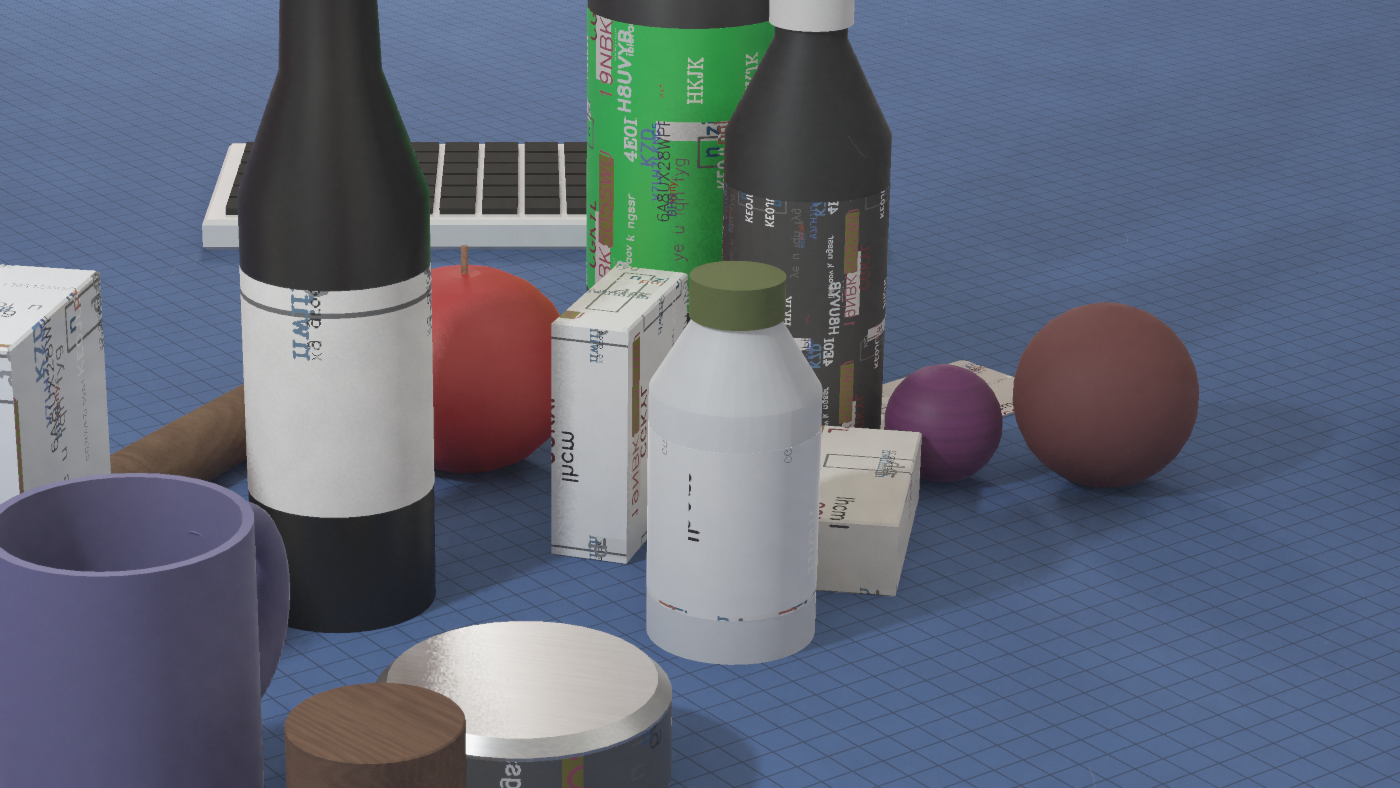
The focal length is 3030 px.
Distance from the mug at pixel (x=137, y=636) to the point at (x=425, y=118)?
0.812 m.
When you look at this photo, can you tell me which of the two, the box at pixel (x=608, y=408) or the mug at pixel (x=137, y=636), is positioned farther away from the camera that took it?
The box.
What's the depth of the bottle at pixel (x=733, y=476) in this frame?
0.929 m.
